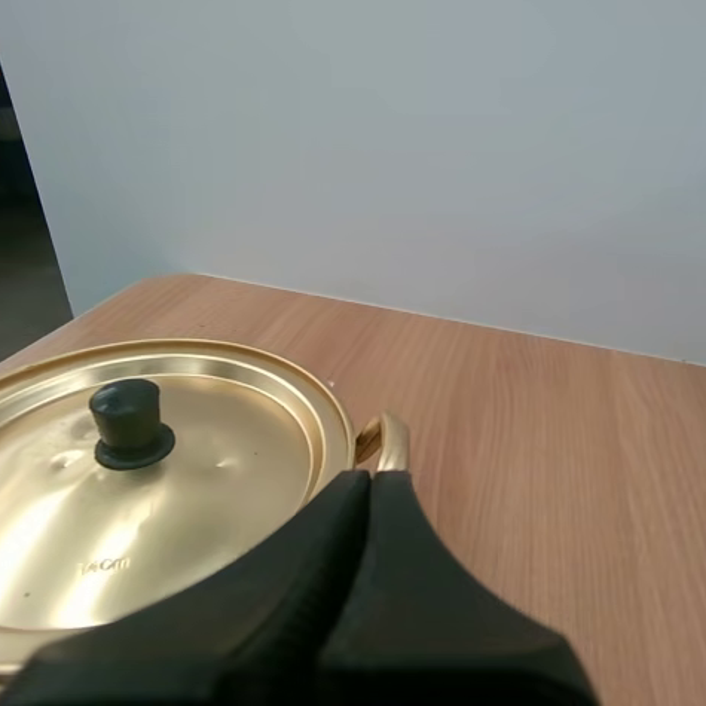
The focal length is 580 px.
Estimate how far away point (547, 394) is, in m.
0.418
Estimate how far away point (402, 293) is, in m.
0.506
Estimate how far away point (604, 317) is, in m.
0.481
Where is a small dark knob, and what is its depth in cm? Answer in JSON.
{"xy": [131, 424], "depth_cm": 20.9}
